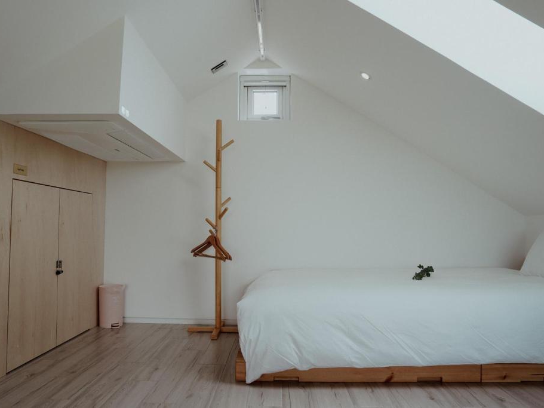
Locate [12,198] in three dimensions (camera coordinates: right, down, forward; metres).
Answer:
(-1.86, -0.04, 2.64)

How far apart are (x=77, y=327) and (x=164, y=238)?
116cm

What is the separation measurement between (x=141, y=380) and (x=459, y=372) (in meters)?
2.15

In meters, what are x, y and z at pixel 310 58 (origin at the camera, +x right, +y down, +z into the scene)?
(0.36, -1.36, 3.54)

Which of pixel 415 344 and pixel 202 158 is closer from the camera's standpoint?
pixel 415 344

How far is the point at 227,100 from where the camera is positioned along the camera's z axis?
4.06 meters

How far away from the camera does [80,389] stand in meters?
2.39

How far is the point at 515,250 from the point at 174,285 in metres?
3.52

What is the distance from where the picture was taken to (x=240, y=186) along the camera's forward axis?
4.00m

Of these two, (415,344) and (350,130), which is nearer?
(415,344)

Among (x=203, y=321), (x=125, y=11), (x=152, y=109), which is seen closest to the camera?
(x=125, y=11)

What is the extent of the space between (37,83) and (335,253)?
2.97 meters

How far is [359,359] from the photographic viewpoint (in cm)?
250

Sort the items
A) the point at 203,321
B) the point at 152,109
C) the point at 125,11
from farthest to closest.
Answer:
the point at 203,321, the point at 152,109, the point at 125,11

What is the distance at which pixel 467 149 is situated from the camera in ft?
10.9

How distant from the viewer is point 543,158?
9.15 feet

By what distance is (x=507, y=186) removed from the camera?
3.52 m

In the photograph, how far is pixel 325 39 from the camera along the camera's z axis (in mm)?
3104

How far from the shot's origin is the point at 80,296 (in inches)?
139

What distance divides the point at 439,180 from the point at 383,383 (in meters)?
2.22

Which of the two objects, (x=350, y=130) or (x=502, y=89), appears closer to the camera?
(x=502, y=89)

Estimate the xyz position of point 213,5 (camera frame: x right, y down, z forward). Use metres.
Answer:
(-0.45, -1.53, 2.88)

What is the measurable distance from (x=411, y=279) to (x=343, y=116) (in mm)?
1849
